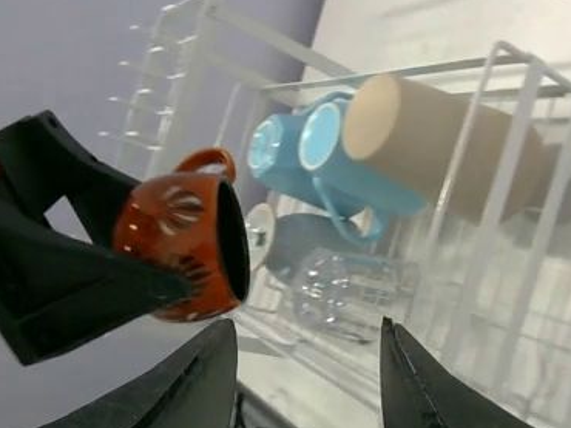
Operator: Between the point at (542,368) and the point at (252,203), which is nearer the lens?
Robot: The point at (542,368), by the look of it.
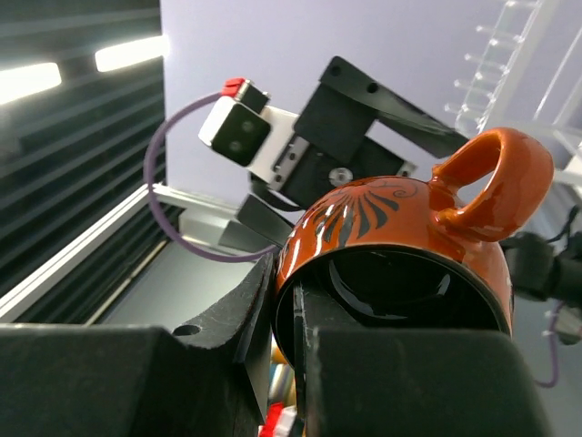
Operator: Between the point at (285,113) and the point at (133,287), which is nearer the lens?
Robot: The point at (285,113), by the look of it.
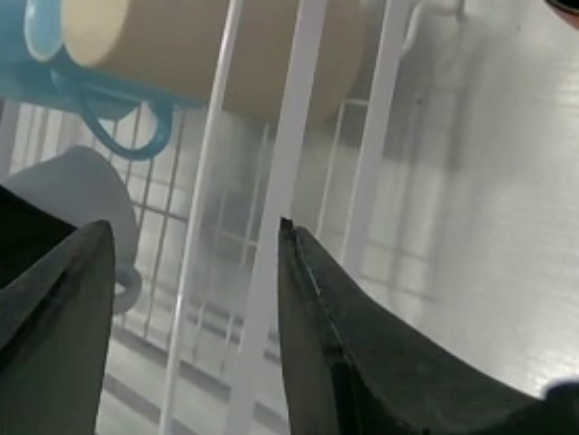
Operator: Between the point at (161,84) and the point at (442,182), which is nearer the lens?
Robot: The point at (161,84), by the look of it.
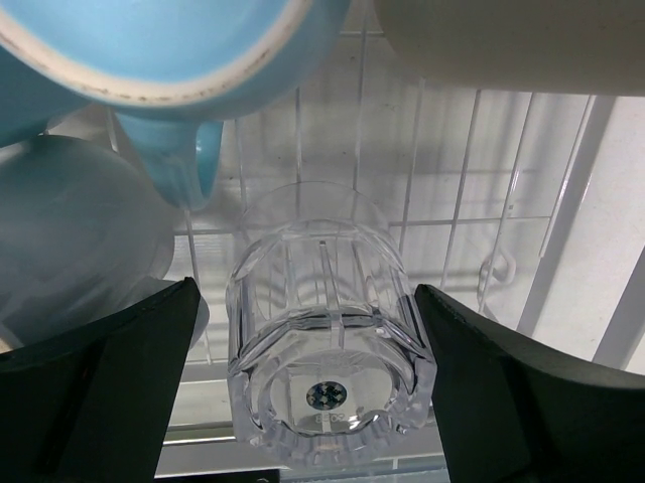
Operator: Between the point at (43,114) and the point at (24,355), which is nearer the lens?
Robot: The point at (24,355), by the look of it.
